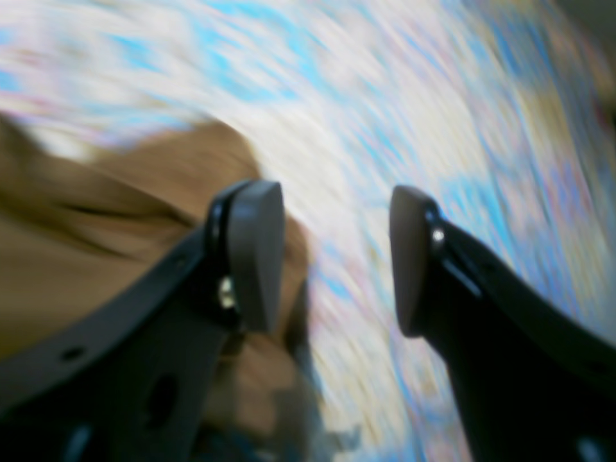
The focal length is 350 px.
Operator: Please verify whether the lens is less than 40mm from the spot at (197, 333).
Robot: no
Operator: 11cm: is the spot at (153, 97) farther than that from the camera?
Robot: yes
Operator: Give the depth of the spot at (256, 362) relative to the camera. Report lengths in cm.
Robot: Close to 23.1cm.
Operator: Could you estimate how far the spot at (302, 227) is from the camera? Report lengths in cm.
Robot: Approximately 27.1cm.
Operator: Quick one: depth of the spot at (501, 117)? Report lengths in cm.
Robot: The camera is 39.0cm from the spot at (501, 117).
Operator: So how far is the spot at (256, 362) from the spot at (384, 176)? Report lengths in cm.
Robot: About 18.5cm.
